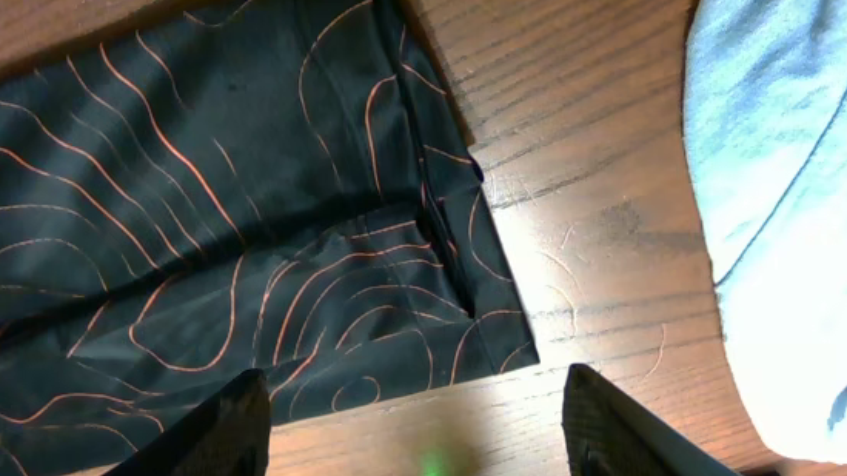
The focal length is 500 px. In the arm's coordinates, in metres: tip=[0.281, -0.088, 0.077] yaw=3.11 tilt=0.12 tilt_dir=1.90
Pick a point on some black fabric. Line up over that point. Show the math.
Black fabric: at (207, 213)
Spot straight below the gripper: (404, 209)
Offset right in the picture ≈ -0.070 m
Offset up in the picture ≈ -0.008 m
Picture right, in the arm's axes = (cos(yaw), sin(yaw)) = (cos(3.11), sin(3.11)) = (-1.000, 0.032)
Picture up, in the arm's axes = (-sin(yaw), cos(yaw)) = (-0.032, -1.000)
Move = offset right · picture right + offset up · picture up = -0.070 · (-1.000, 0.032) + (-0.008) · (-0.032, -1.000) = (0.070, 0.006) m
New position = tip + move = (0.281, -0.088) + (0.070, 0.006) = (0.351, -0.082) m
Distance to move = √(0.070² + 0.006²) = 0.070 m
Lined up before the move (within 0.02 m)? 0.070 ≥ 0.02, so no
